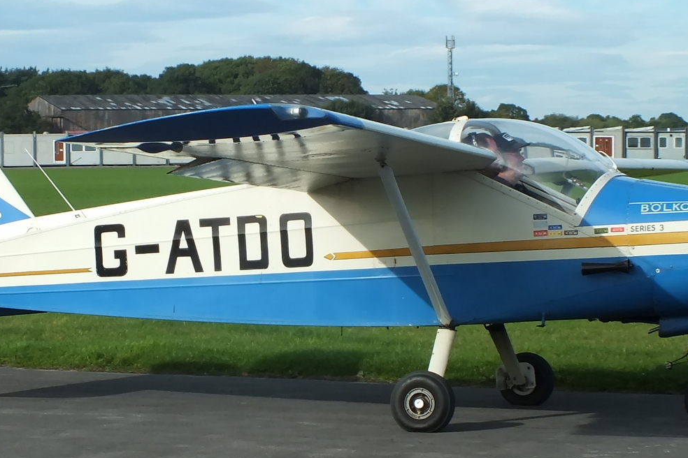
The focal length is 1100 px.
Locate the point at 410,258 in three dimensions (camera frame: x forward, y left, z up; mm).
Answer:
(8750, -525, -235)

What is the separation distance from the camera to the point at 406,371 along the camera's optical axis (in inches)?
424

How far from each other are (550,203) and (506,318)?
94 cm

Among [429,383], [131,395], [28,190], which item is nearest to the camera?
[429,383]

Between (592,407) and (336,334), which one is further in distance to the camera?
(336,334)

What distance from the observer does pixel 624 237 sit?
8264 mm

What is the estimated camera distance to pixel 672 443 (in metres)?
7.81

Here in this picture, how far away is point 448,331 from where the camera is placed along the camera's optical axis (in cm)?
857

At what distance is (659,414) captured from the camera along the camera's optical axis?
8931mm

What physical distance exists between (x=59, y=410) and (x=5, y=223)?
2.02 metres

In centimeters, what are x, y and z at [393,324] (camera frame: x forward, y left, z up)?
(885, -39, -76)

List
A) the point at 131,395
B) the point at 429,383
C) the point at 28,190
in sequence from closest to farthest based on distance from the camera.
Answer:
the point at 429,383, the point at 131,395, the point at 28,190

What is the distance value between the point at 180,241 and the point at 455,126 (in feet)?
8.32

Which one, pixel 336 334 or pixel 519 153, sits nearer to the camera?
pixel 519 153

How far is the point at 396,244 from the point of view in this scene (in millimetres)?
8808

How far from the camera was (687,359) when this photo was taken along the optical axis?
35.9 feet

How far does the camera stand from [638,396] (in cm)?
975

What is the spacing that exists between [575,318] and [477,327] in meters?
5.65

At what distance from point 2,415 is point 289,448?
2.62m

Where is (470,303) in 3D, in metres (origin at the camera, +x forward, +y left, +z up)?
(8.59, -0.97, -0.58)

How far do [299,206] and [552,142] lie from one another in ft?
6.86

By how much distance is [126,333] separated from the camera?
13.3 metres
